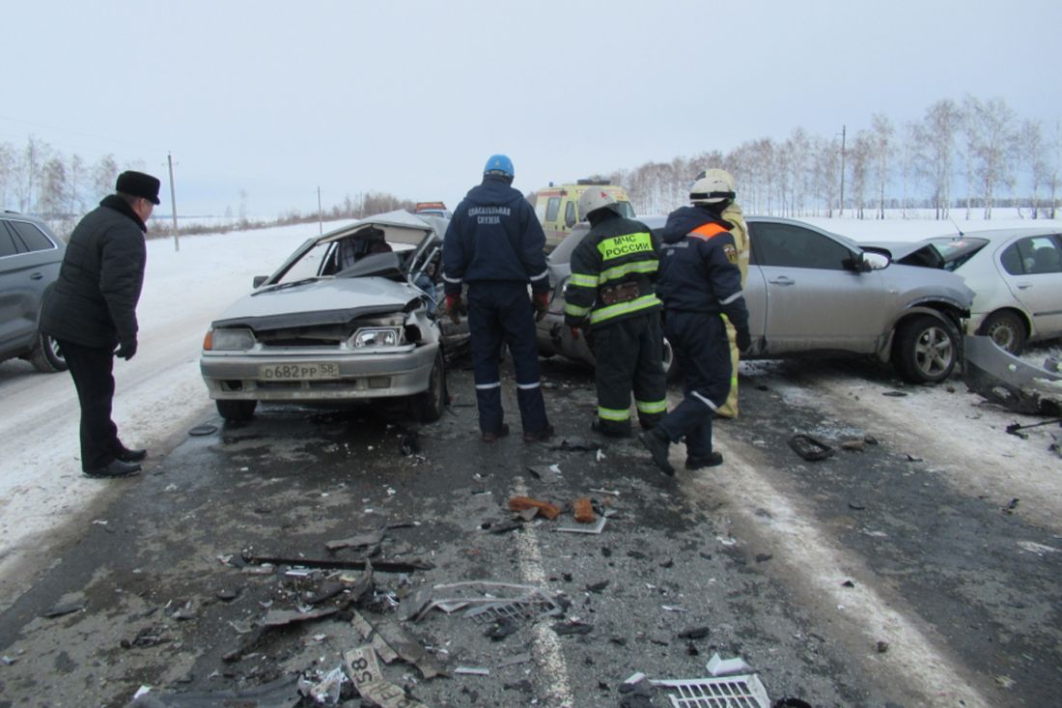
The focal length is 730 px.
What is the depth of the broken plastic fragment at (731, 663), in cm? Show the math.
Endpoints: (706, 669), (750, 666)
Actual size ≈ 16.8 cm
Apparent size = √((750 - 706)² + (669 - 666)²) = 44 px
Distance = focal length · actual size / apparent size = 730 · 16.8 / 44 = 278.7 cm
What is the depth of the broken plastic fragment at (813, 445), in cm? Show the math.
Endpoints: (790, 437), (827, 458)
Actual size ≈ 32.1 cm
Apparent size = √((827 - 790)² + (458 - 437)²) = 43 px
Distance = focal length · actual size / apparent size = 730 · 32.1 / 43 = 545.0 cm
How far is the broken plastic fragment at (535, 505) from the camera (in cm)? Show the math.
Endpoints: (509, 501), (560, 512)
Actual size ≈ 30.9 cm
Apparent size = √((560 - 509)² + (512 - 501)²) = 52 px
Distance = focal length · actual size / apparent size = 730 · 30.9 / 52 = 433.8 cm
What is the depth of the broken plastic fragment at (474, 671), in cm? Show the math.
Endpoints: (453, 670), (489, 672)
Actual size ≈ 13.6 cm
Apparent size = √((489 - 453)² + (672 - 670)²) = 36 px
Distance = focal length · actual size / apparent size = 730 · 13.6 / 36 = 275.8 cm
